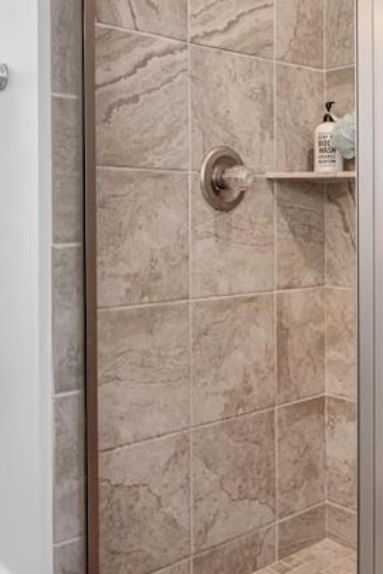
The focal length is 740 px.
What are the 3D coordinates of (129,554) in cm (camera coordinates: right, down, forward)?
(-14, 61, 175)

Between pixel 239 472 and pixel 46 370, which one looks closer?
pixel 46 370

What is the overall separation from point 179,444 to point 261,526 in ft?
1.06

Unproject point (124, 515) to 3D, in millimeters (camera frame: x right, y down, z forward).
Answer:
(-157, 517, 1743)

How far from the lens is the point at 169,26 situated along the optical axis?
169 cm

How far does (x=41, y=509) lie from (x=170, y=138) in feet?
2.88

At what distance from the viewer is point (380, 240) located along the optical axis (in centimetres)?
107

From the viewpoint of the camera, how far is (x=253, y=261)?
1877 millimetres

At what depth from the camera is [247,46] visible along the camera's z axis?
5.88 feet

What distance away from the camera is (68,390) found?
5.41 feet

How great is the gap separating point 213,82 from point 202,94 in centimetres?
4

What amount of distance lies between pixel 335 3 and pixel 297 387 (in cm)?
95

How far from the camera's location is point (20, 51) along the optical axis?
59.8 inches

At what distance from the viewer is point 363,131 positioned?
1.07m

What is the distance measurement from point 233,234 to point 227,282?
120 millimetres

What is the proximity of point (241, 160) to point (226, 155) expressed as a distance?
5 centimetres

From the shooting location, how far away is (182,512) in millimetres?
1828

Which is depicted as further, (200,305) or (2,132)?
(200,305)

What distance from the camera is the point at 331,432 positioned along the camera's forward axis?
1910mm

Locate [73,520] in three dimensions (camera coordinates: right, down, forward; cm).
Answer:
(-27, 51, 168)
